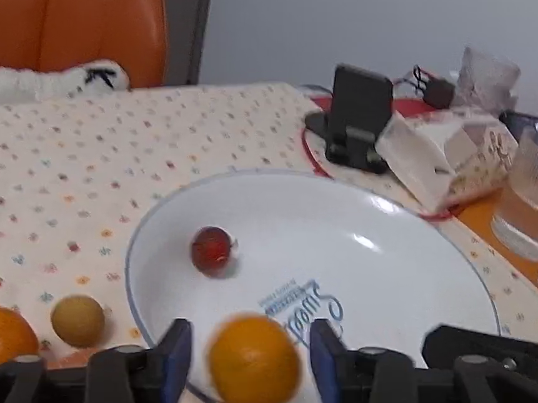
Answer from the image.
Input: Starting from the middle of the photo, should the arm slide right or left to avoid the round tan fruit near (78, 319)?
Output: right
Input: Tracing a straight line with your finger from the round tan fruit near (78, 319) toward the small red fruit near (212, 247), do you move right or left?
Output: right
